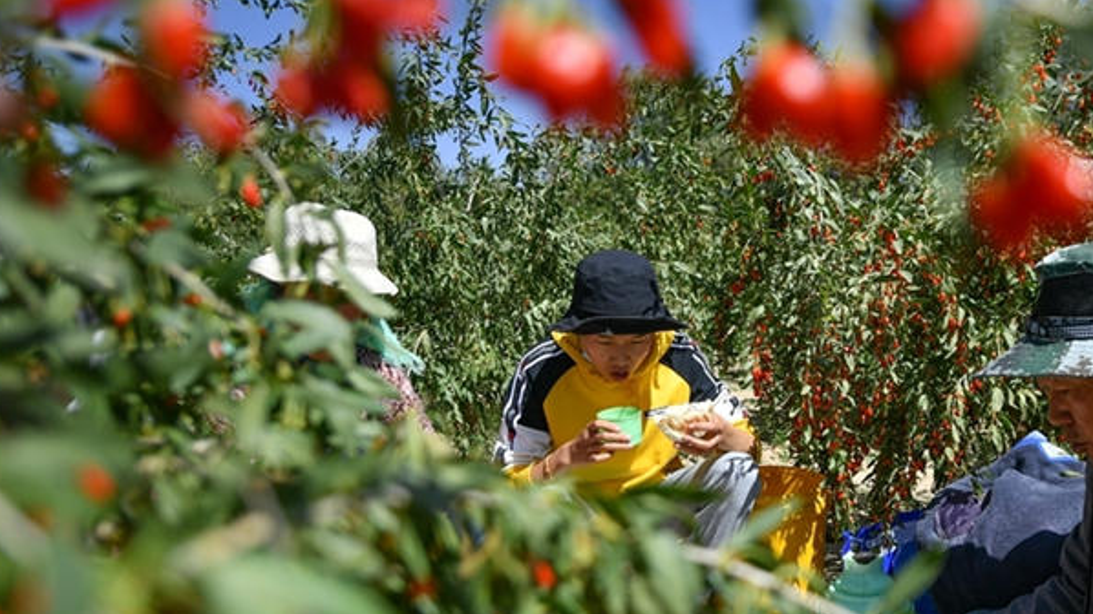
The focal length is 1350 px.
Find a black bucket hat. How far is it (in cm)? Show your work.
Pixel: (616, 296)
Endpoints: (571, 295), (686, 324)
Size in pixels = sqrt((686 - 571)^2 + (324 - 295)^2) = 119 px
True size ≈ 24.4 cm
Distance = focal length * true size / size in pixels = 1350 * 24.4 / 119 = 276.8 cm
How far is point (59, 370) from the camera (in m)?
1.015
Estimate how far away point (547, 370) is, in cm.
294.6
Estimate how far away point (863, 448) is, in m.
3.805
